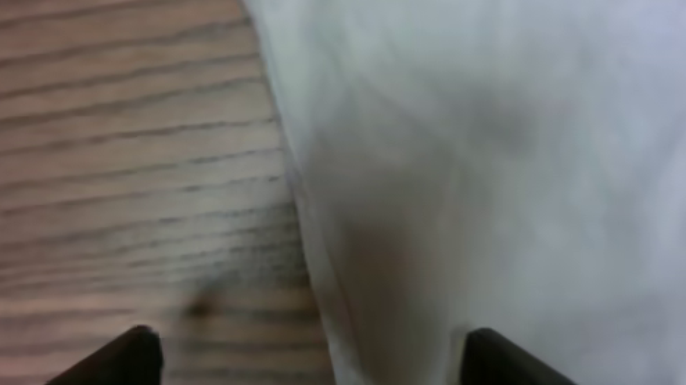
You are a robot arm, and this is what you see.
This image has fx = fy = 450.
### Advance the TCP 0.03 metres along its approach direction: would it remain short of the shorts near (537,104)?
Yes

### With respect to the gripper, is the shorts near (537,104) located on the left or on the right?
Right, judging by the image.

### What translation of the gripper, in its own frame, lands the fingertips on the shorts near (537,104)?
The gripper should go 0.065 metres right, 0.039 metres up and 0.055 metres forward.

